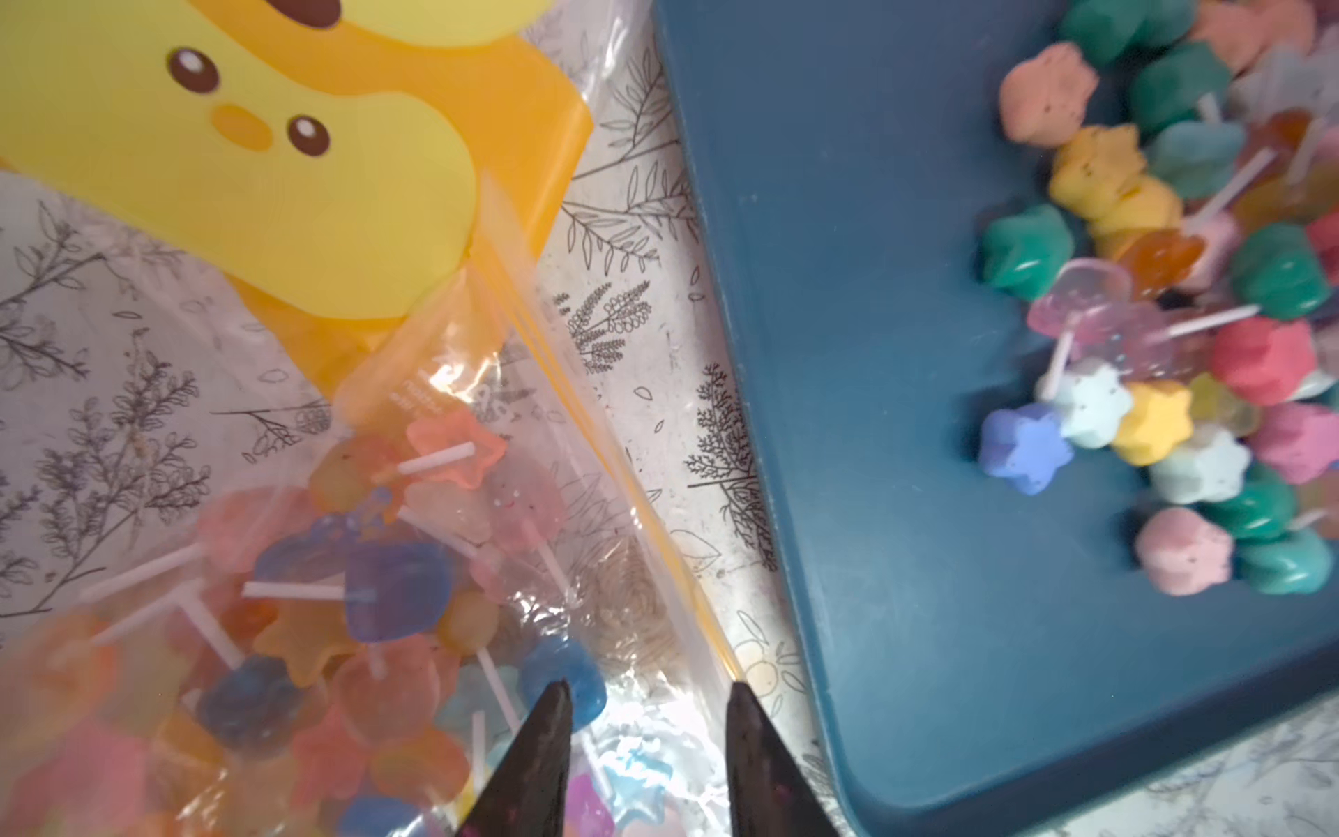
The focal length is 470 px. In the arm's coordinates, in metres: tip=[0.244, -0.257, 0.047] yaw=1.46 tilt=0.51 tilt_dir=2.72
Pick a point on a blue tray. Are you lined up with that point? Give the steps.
Blue tray: pixel (1015, 681)
Where the gripper would land: (633, 632)
Offset right in the image ≈ 0.118 m
Offset up in the image ≈ -0.020 m
Image right, in the arm's axes = (cos(yaw), sin(yaw)) = (cos(1.46), sin(1.46)) = (0.111, 0.994)
Image up, in the arm's axes = (-sin(yaw), cos(yaw)) = (-0.994, 0.111)
Move = offset right × image right + offset up × image up = 0.118 × (0.111, 0.994) + (-0.020) × (-0.994, 0.111) = (0.033, 0.115) m
New position = tip + move = (0.244, -0.257) + (0.033, 0.115) = (0.277, -0.142) m
Distance to move = √(0.033² + 0.115²) = 0.120 m
Lined up (within 0.02 m)? 0.120 ≥ 0.02, so no
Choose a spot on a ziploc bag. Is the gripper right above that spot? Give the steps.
Ziploc bag: pixel (309, 669)
Where the gripper would land: (633, 632)
Offset right in the image ≈ -0.075 m
Offset up in the image ≈ 0.001 m
Image right, in the arm's axes = (cos(yaw), sin(yaw)) = (cos(1.46), sin(1.46)) = (0.111, 0.994)
Image up, in the arm's axes = (-sin(yaw), cos(yaw)) = (-0.994, 0.111)
Move = offset right × image right + offset up × image up = -0.075 × (0.111, 0.994) + 0.001 × (-0.994, 0.111) = (-0.009, -0.074) m
New position = tip + move = (0.244, -0.257) + (-0.009, -0.074) = (0.235, -0.331) m
Distance to move = √((-0.009)² + (-0.074)²) = 0.075 m
Lined up (within 0.02 m)? 0.075 ≥ 0.02, so no
